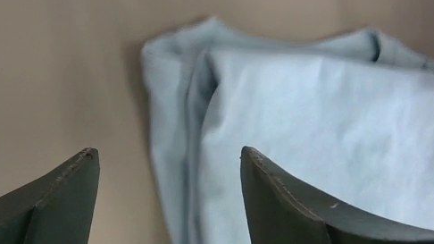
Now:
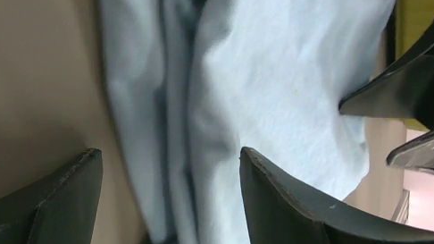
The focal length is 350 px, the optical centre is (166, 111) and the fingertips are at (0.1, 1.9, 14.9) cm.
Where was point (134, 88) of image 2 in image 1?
[165, 155]
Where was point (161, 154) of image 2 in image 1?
[183, 207]
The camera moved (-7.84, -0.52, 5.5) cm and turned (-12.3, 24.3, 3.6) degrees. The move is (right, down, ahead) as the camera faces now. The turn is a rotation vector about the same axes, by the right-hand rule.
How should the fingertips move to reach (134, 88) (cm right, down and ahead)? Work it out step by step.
In image 1: (165, 155)
Lens distortion: small
Corrected for the turn = (165, 155) rotated by (12.3, -24.3, -3.6) degrees = (7, 84)
Shift in x = 7 - 134 = -127 px
Pixels from centre = 7 - 166 = -159 px
Depth = (focal length · move right - pixels from centre · move ahead) / shift = (350 · (-7.84) - (-159) · 5.5) / (-127) = (-2744 - (-874.5)) / (-127) = -1869.5 / (-127) = 14.7 cm
Right of the camera = (x - centre x) · depth / focal length = (134 - 166) · 14.7 / 350 = -1.3 cm
Down from the camera = (y - centre y) · depth / focal length = (88 - 111) · 14.7 / 350 = -1.0 cm
From the fingertips = (right, down, depth) - fingertips = (-1.3, -1.0, 14.7) - (0.1, 1.9, 14.9) = (-1.4, -2.9, -0.2) cm
Between the fingers? no
